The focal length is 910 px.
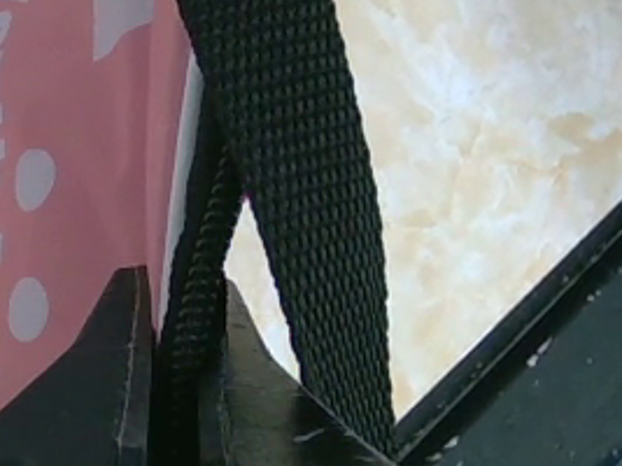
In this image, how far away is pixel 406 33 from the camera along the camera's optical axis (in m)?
0.386

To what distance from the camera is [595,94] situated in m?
0.446

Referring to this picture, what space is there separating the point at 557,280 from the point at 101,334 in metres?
0.335

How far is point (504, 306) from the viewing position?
401mm

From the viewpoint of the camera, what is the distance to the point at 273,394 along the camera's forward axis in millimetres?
97

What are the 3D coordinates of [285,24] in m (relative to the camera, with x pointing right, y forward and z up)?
(-0.003, 0.110, 0.025)

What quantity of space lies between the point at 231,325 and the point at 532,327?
0.308 metres

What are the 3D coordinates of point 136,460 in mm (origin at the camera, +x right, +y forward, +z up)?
(-15, 78, -19)

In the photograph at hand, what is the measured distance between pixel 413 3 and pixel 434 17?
0.038ft

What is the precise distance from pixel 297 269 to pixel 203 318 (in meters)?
0.013

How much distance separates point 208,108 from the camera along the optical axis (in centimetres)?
11.4

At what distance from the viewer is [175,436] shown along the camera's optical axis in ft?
0.305

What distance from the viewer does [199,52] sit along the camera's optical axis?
109mm

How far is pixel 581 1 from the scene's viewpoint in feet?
1.469

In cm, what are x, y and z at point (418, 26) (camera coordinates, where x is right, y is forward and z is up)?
(4.4, 39.0, 8.7)

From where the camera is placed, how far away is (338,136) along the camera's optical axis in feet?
0.372

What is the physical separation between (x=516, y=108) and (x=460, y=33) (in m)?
0.042

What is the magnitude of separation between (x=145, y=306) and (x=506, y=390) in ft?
0.964
